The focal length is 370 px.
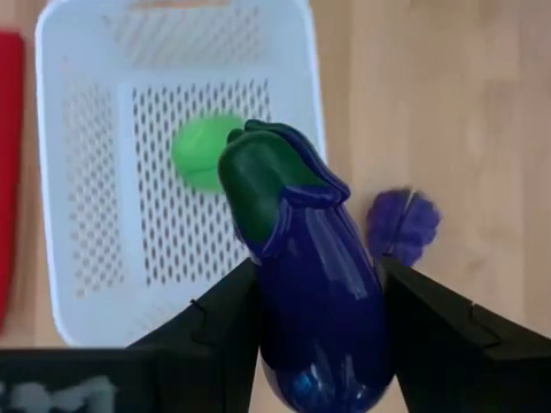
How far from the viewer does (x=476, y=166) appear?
0.29 m

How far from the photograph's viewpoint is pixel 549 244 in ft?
0.95

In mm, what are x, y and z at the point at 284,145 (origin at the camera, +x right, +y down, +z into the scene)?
(2, -15, 88)

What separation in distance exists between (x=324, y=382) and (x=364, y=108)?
0.797 feet

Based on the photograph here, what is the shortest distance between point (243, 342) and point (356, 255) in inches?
1.23

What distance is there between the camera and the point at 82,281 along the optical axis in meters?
0.21

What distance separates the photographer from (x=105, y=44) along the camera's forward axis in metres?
0.23

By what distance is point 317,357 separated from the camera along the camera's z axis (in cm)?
8.3

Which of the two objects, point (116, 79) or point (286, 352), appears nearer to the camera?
point (286, 352)

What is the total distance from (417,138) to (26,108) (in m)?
0.30

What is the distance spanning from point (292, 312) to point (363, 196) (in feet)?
0.70

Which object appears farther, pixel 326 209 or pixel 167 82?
pixel 167 82

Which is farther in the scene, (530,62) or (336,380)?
(530,62)

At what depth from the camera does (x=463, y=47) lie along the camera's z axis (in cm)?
29.3

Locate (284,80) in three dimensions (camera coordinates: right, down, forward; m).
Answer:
(0.006, -0.092, 0.272)

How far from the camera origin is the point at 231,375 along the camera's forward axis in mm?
65

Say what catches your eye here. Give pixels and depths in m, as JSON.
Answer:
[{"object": "elongated dark purple produce", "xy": [304, 252], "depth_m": 0.082}, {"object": "rounded purple produce", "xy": [404, 224], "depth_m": 0.245}]

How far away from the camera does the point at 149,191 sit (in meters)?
0.27
